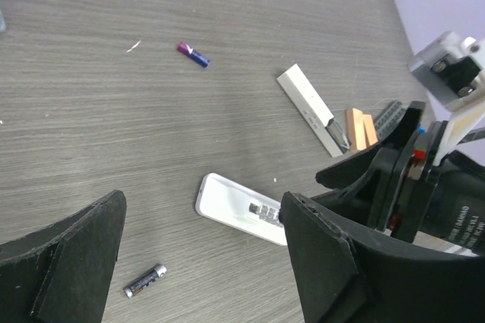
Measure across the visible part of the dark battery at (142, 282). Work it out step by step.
Physical size: about 4.1 cm
Endpoints: (126, 294), (164, 267)
Size in the image = sqrt((164 - 126)^2 + (294 - 267)^2) = 47 px
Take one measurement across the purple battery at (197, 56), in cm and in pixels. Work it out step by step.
Physical size: about 4.2 cm
Endpoints: (179, 45), (208, 64)
Size in the image = sqrt((208 - 179)^2 + (64 - 45)^2) = 35 px
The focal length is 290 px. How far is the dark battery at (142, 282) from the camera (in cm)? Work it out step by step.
Depth = focal length * physical size / size in the image = 290 * 4.1 / 47 = 25.3 cm
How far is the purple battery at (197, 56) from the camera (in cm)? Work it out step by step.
Depth = focal length * physical size / size in the image = 290 * 4.2 / 35 = 34.8 cm
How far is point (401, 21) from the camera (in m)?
0.696
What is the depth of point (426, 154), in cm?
17.8
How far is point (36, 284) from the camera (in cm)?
6.9
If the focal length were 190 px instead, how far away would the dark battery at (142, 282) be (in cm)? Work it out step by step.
Depth = focal length * physical size / size in the image = 190 * 4.1 / 47 = 16.6 cm
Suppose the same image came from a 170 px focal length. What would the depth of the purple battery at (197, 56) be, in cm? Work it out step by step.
Depth = focal length * physical size / size in the image = 170 * 4.2 / 35 = 20.4 cm
